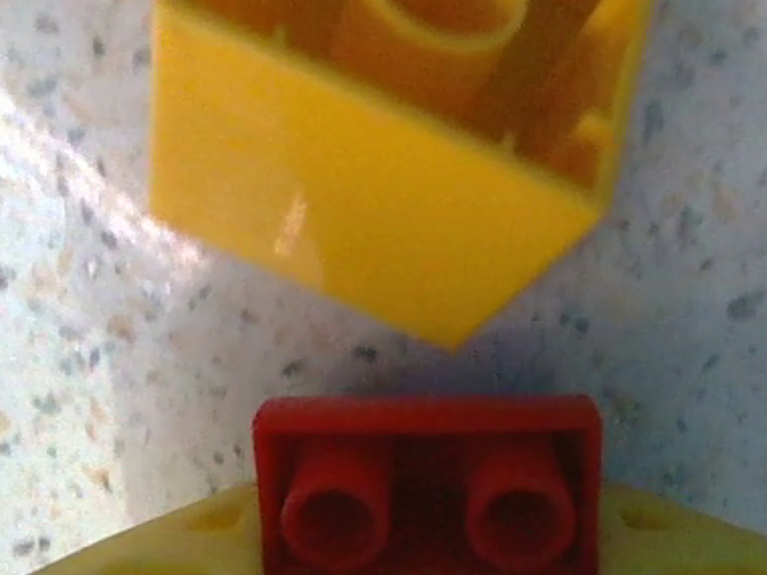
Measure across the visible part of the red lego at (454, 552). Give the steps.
Physical size: about 3.0 cm
Edges: (263, 552), (596, 552)
Apparent size = 596 - 263 = 333 px
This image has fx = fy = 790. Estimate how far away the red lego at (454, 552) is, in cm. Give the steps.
Depth = focal length * physical size / apparent size = 790 * 3.0 / 333 = 7.1 cm
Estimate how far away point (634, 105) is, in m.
0.080
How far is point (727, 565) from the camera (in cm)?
7.0
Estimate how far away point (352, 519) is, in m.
0.071
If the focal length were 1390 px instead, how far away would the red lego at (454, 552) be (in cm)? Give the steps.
Depth = focal length * physical size / apparent size = 1390 * 3.0 / 333 = 12.5 cm
